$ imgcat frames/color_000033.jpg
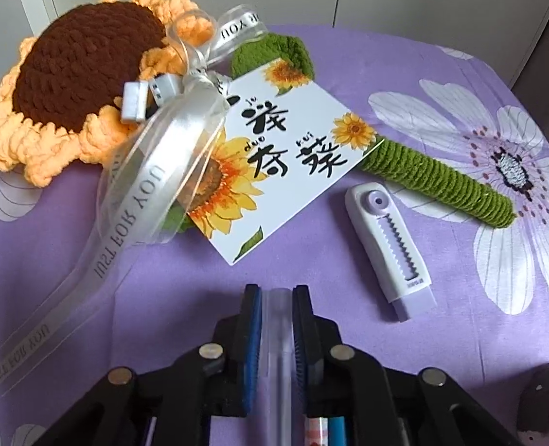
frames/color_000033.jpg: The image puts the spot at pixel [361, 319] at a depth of 13.8 cm.
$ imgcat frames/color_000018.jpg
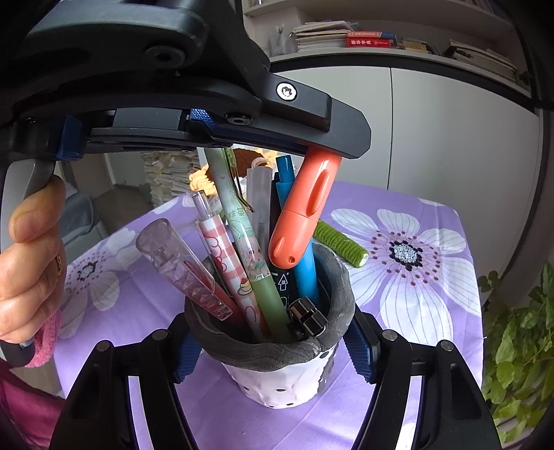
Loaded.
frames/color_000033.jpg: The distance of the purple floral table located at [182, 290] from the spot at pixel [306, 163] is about 9.0 cm.
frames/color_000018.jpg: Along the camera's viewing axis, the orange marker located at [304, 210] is 7.5 cm out.
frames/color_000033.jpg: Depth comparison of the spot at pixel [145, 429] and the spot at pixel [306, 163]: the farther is the spot at pixel [306, 163].
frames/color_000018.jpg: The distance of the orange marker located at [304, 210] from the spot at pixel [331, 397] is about 13.2 cm.
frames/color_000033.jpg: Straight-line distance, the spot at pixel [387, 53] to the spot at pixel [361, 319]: 27.6 cm.
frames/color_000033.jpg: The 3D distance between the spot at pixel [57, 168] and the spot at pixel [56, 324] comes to 8.9 cm.
